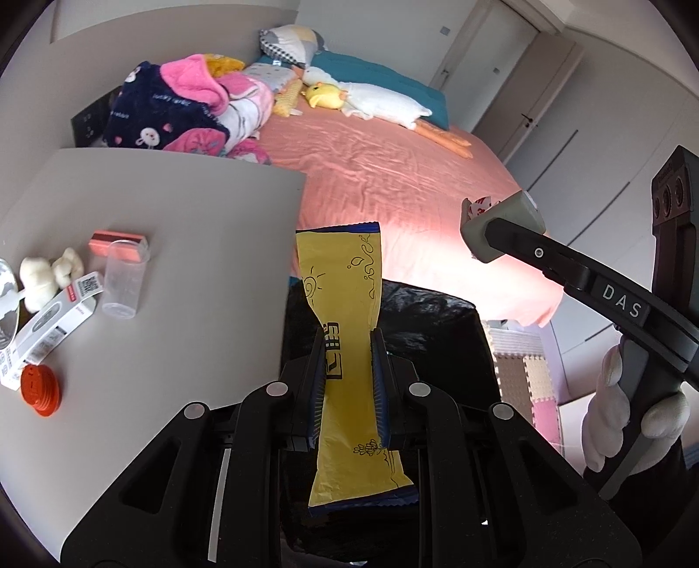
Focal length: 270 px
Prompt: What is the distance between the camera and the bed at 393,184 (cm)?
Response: 96.0 centimetres

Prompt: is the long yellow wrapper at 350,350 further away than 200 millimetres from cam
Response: no

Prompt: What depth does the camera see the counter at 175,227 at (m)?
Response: 0.235 metres

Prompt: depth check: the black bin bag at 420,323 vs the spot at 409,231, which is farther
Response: the spot at 409,231

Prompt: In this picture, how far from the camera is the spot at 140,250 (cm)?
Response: 19.6 centimetres

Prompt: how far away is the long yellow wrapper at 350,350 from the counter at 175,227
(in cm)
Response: 23.2 centimetres

